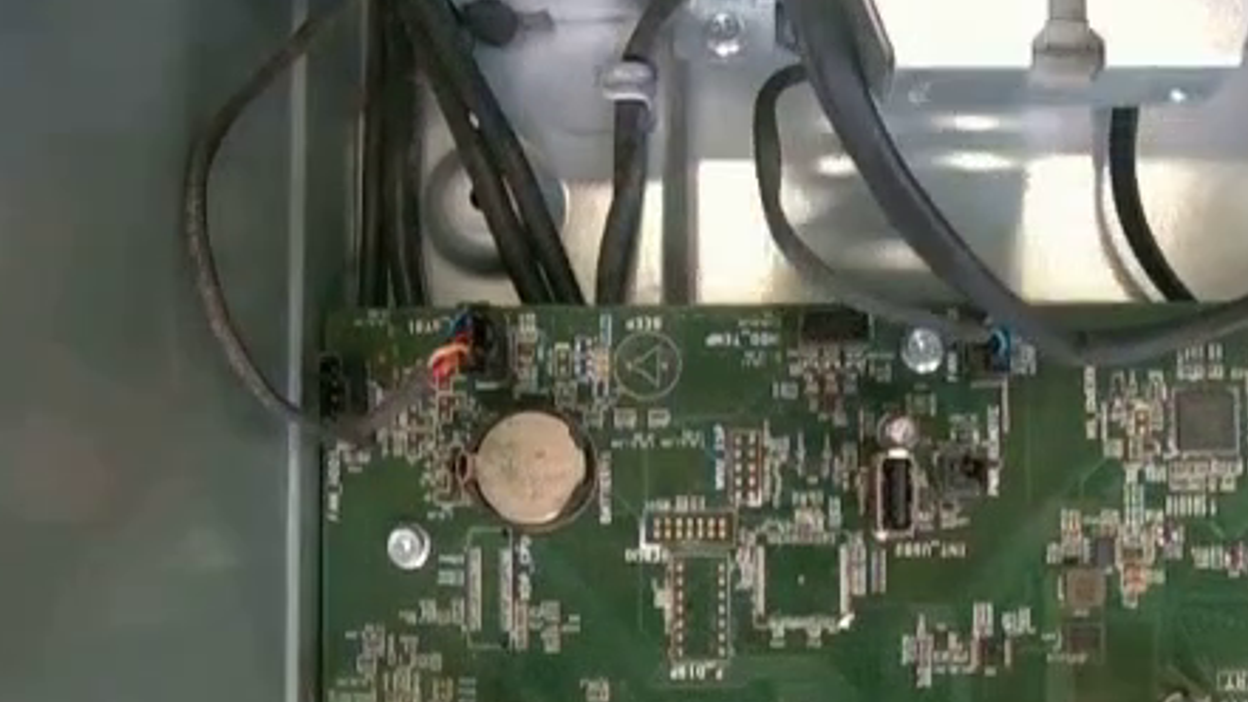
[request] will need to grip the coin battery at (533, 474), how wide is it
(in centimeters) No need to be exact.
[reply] approximately 2 centimeters
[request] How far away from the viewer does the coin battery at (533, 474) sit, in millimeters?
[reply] approximately 200 millimeters
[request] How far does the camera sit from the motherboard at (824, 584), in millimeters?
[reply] approximately 204 millimeters
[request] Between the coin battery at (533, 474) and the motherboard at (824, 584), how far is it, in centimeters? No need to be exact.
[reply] approximately 6 centimeters
